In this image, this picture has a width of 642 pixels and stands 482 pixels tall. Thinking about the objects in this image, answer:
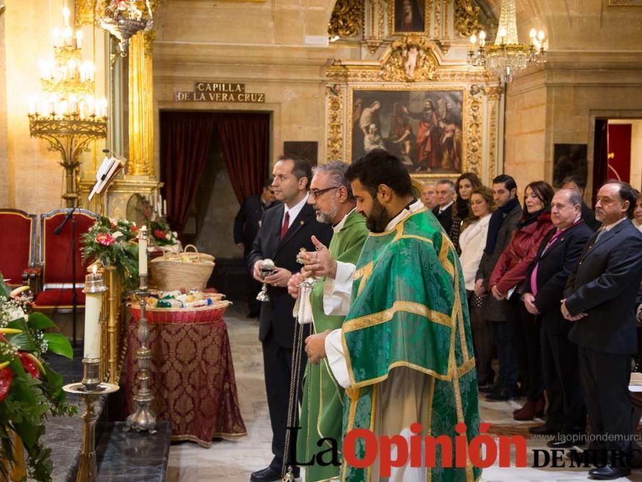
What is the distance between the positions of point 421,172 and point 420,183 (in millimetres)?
238

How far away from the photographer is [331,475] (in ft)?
12.3

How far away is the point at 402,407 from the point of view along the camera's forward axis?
9.68 ft

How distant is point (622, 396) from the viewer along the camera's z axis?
4685 mm

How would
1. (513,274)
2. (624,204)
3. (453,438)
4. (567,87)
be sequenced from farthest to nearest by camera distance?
(567,87)
(513,274)
(624,204)
(453,438)

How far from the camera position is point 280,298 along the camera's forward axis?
14.8ft

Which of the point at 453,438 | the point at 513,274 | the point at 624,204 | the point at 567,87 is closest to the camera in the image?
the point at 453,438

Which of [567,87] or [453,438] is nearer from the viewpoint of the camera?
[453,438]

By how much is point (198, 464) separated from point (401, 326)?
269cm

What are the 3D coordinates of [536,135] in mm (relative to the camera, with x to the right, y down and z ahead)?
(3067, -1498, 11834)

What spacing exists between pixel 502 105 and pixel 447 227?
569 centimetres

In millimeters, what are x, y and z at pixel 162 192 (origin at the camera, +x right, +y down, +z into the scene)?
(-2254, -686, 11742)

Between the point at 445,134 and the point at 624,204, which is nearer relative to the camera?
the point at 624,204

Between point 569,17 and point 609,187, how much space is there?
7.73m

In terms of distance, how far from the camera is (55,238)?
7159 millimetres

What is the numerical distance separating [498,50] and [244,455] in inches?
240

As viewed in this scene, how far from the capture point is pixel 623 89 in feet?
38.7

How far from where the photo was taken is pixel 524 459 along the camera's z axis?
5.00 metres

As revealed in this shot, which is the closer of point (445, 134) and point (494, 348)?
point (494, 348)

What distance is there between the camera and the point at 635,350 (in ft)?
15.5

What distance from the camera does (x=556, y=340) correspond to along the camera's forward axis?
5437 mm

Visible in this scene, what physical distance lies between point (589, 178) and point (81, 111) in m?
7.46

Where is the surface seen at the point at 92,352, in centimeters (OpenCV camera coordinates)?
(-69, 34, 251)
